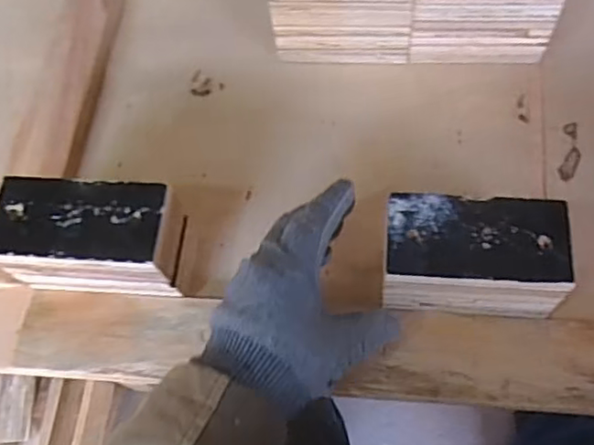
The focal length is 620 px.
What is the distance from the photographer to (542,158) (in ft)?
1.650

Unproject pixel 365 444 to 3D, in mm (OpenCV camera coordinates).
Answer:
(108, 345, 960)

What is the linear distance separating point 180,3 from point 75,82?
0.128 metres

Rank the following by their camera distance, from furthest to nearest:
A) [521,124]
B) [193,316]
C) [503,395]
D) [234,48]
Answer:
[234,48]
[521,124]
[193,316]
[503,395]

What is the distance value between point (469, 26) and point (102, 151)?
327mm

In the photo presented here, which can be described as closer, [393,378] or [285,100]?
[393,378]

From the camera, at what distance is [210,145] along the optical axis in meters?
0.539

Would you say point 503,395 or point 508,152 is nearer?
point 503,395

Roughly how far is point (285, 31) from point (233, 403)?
12.32 inches

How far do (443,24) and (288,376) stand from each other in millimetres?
319

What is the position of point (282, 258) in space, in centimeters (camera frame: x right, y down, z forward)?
(-0.8, 2.1, 37.0)

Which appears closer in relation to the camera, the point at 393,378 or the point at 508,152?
the point at 393,378

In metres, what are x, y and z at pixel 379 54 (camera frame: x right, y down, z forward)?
(0.073, -0.149, 0.537)

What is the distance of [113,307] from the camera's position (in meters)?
0.470

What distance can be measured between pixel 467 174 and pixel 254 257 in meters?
0.208

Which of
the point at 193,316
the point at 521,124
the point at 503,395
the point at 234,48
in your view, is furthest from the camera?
the point at 234,48

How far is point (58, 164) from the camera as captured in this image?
0.525 m

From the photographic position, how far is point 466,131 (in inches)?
20.40

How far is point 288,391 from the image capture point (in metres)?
0.351

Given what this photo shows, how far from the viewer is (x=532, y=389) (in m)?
0.416

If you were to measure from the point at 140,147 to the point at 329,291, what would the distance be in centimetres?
21.0

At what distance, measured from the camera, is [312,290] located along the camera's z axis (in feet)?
1.218

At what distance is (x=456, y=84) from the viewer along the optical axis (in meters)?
0.538
